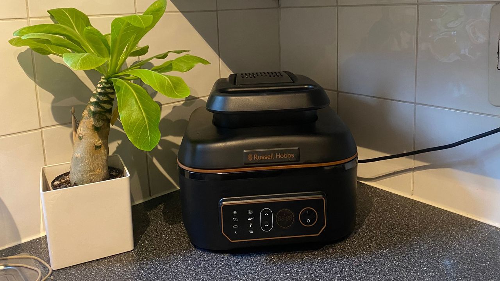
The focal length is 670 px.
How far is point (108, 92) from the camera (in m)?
1.196
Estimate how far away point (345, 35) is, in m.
1.486
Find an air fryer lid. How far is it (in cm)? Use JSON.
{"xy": [265, 93], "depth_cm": 120.3}
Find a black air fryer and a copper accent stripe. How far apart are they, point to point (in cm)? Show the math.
Black air fryer: at (267, 165), depth ~ 117.1 cm
Copper accent stripe: at (265, 167), depth ~ 117.1 cm
Gap across the image ~ 0.6 cm
Depth gap = 117.1 - 117.1 = 0.0 cm
Distance = sqrt(gap across the image**2 + depth gap**2) = sqrt(0.6**2 + 0.0**2) = 0.6 cm
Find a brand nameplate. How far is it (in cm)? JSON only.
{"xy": [271, 155], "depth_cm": 117.0}
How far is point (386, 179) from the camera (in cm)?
148.2
